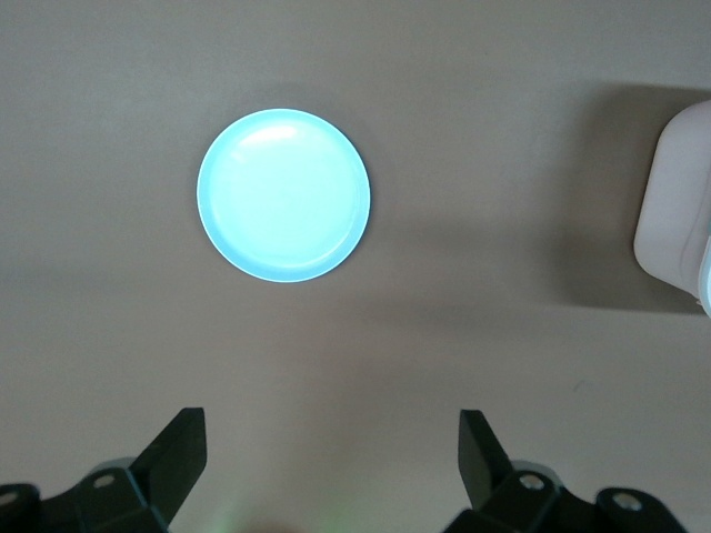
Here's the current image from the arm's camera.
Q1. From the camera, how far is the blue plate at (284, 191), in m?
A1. Close to 0.472 metres.

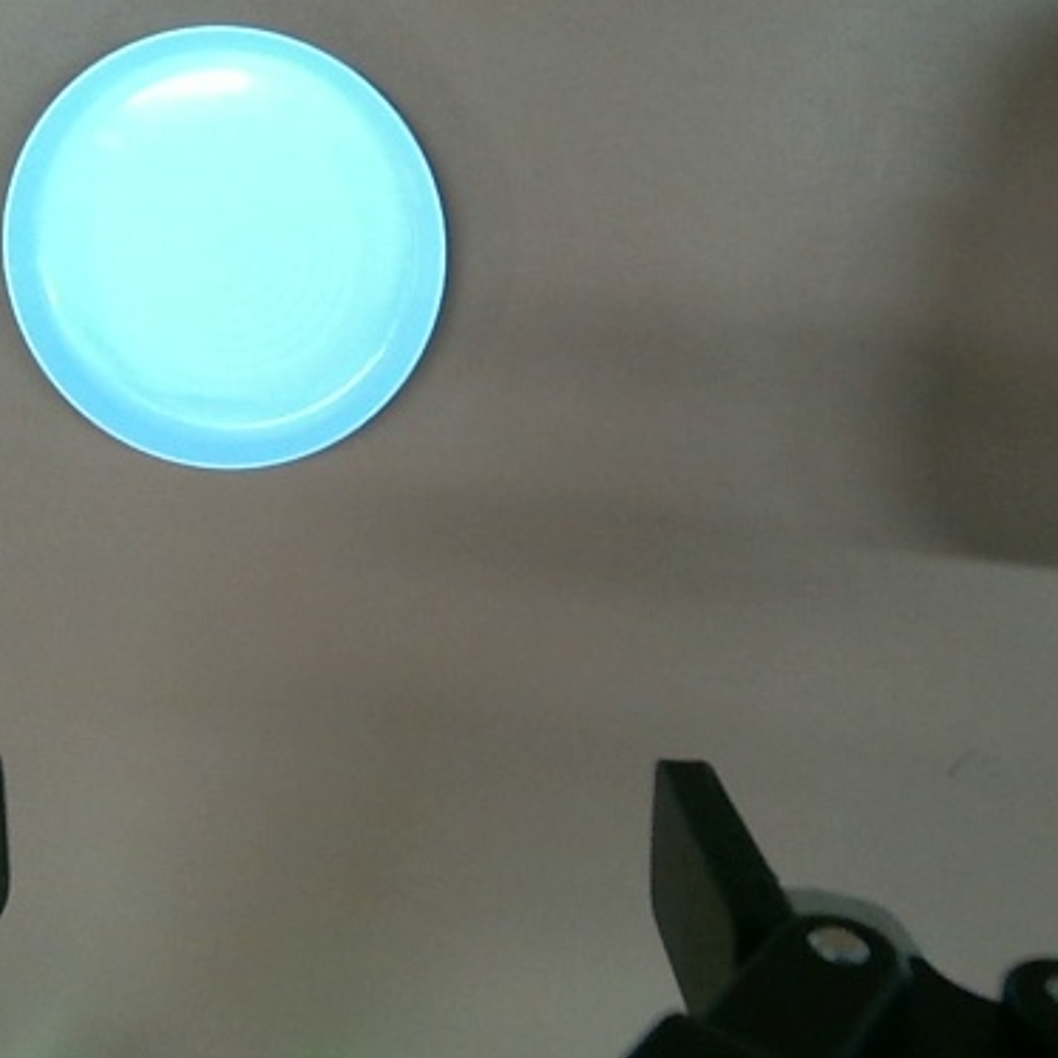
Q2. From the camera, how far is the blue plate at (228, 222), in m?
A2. Close to 0.470 metres.

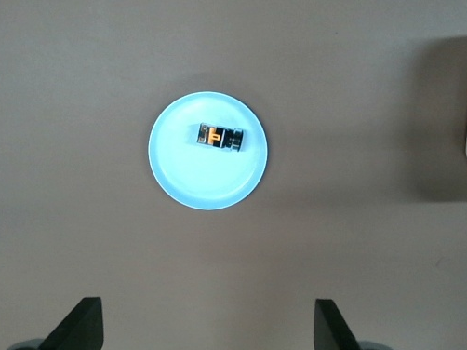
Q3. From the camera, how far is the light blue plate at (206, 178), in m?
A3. Close to 0.585 metres.

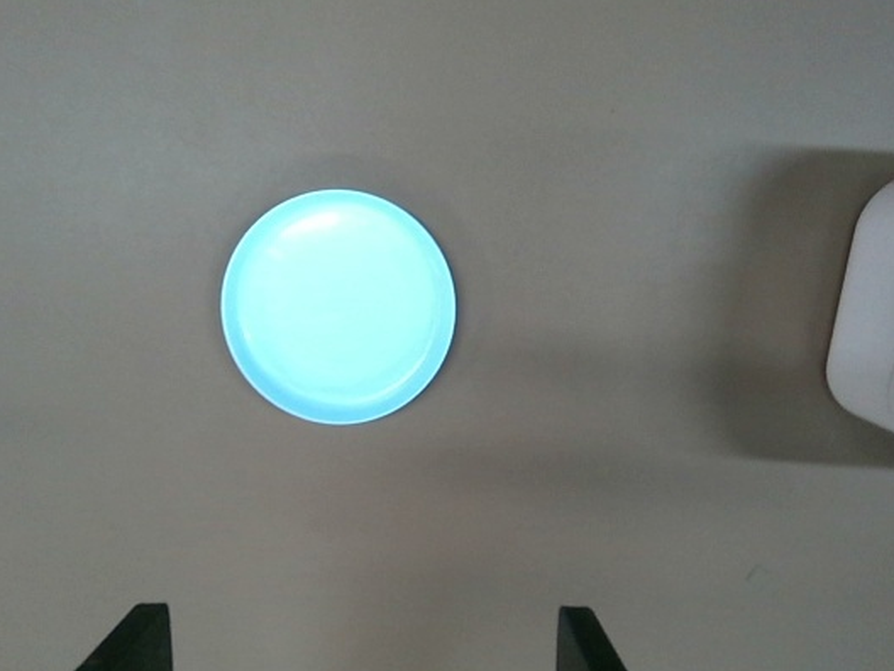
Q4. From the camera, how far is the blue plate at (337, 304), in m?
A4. Close to 0.530 metres.

